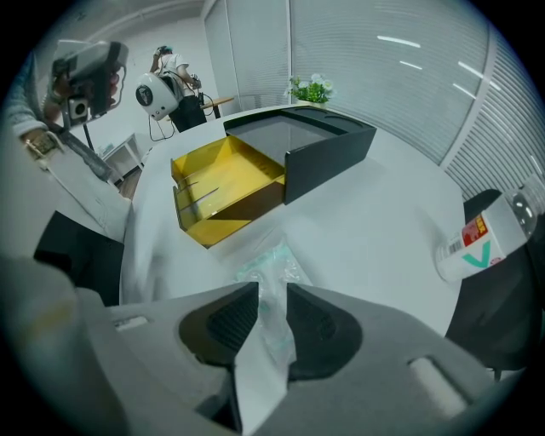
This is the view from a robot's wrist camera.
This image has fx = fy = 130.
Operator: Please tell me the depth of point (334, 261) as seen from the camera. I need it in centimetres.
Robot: 13.6 centimetres
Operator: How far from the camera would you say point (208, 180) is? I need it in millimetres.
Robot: 218 millimetres
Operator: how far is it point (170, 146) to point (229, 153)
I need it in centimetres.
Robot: 33.5 centimetres
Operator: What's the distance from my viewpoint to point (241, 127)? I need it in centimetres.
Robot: 22.2 centimetres
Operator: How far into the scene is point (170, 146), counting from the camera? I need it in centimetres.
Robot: 36.7 centimetres
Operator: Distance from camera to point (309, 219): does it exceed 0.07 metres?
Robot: yes
